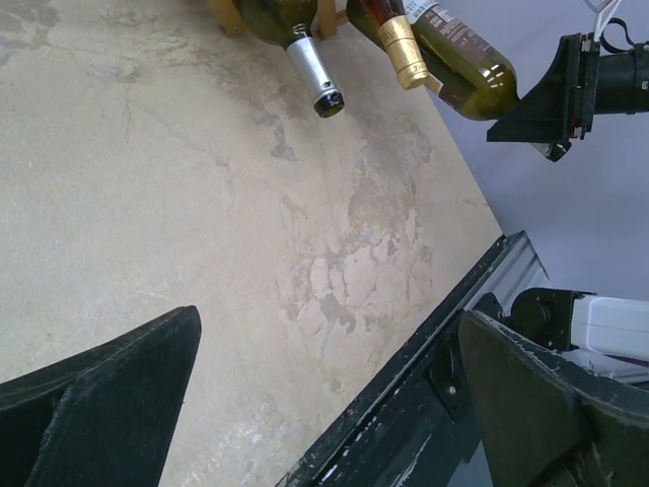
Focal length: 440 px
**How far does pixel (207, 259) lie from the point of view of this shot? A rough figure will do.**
about 373 millimeters

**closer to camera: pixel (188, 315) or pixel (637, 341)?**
pixel (188, 315)

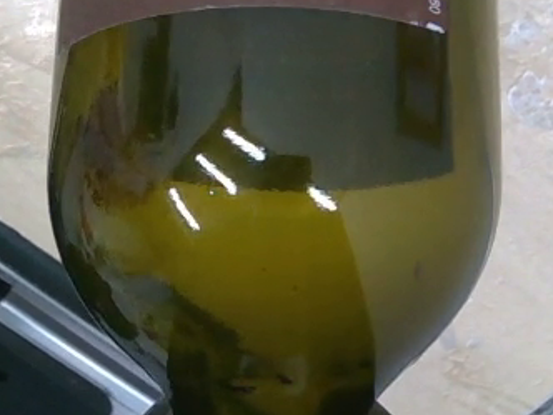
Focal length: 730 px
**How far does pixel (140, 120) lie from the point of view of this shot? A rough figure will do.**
about 93 millimeters

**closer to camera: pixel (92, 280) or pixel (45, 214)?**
pixel (92, 280)

